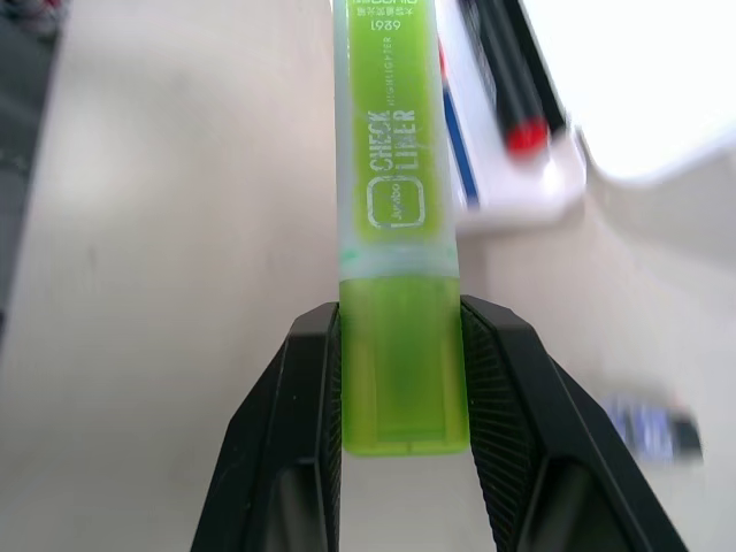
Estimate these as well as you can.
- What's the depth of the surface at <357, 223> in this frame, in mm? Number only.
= 94
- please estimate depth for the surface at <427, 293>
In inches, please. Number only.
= 3.5
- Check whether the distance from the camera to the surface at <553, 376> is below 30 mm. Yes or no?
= No.
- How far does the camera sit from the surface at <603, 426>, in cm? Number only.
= 6.2
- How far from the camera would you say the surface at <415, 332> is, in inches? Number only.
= 3.4
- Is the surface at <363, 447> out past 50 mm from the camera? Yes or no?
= Yes.
